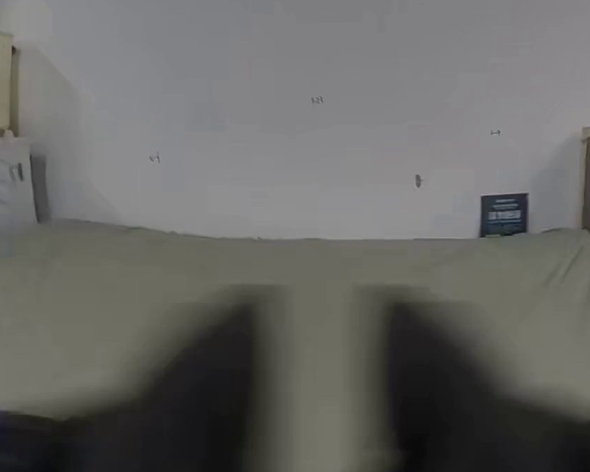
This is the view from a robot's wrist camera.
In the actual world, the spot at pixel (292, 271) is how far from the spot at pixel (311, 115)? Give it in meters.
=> 0.560m
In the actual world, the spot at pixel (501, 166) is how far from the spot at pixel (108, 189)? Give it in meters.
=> 1.543m
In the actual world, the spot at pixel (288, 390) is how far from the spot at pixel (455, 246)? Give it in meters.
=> 0.795m
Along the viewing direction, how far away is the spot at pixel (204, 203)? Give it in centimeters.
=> 148.0cm
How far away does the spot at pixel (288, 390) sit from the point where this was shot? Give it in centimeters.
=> 59.4cm
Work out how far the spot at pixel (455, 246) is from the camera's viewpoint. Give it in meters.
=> 1.177m
